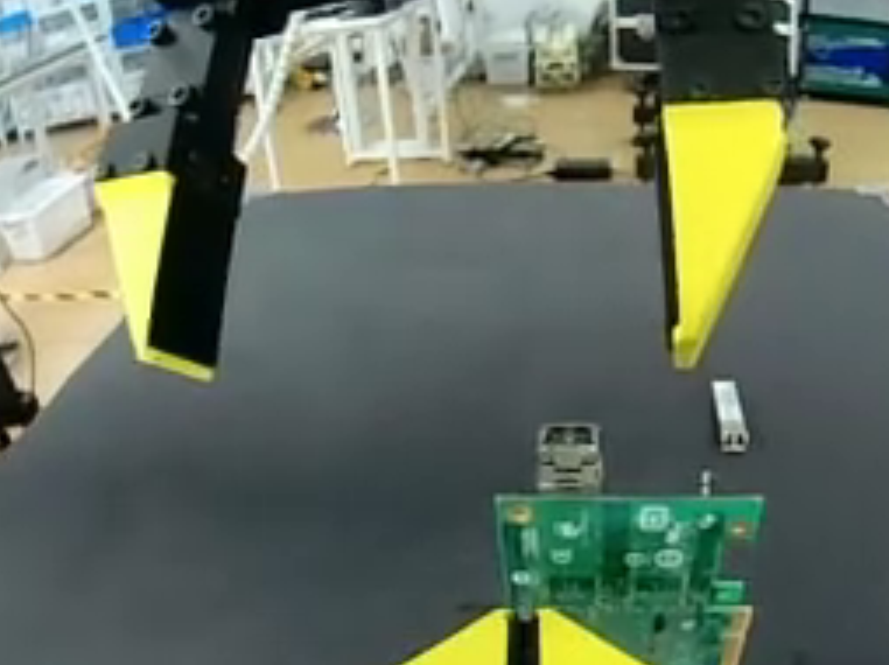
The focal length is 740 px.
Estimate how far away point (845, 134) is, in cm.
303.8
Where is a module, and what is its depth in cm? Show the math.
Pixel: (624, 565)
Opposite edges: (504, 585), (742, 589)
Span in the image = sqrt((742 - 504)**2 + (589 - 585)**2) = 238 px
True span ~ 6.4 cm
Depth = focal length * true span / span in the image = 740 * 6.4 / 238 = 19.9 cm
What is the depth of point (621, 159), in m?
2.847
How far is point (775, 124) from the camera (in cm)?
10.3
